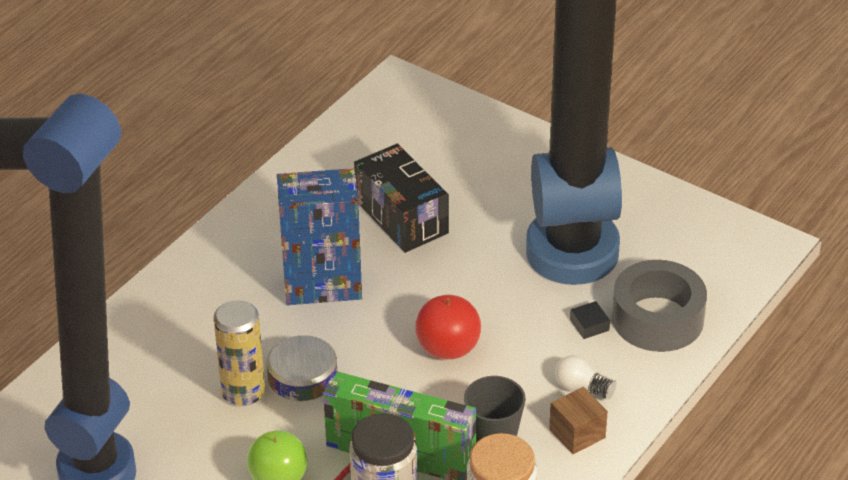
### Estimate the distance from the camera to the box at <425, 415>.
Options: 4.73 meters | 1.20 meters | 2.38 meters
2.38 meters

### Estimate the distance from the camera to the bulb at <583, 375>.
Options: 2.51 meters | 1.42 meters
2.51 meters

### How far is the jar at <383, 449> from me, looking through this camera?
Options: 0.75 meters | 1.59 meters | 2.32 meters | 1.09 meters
2.32 meters

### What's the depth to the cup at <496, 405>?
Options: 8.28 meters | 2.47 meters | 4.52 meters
2.47 meters

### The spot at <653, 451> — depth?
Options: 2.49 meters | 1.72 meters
2.49 meters

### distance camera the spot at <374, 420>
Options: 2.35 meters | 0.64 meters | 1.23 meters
2.35 meters

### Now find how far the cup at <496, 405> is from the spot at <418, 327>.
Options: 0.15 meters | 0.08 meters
0.15 meters

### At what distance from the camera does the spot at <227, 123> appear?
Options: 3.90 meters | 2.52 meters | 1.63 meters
3.90 meters

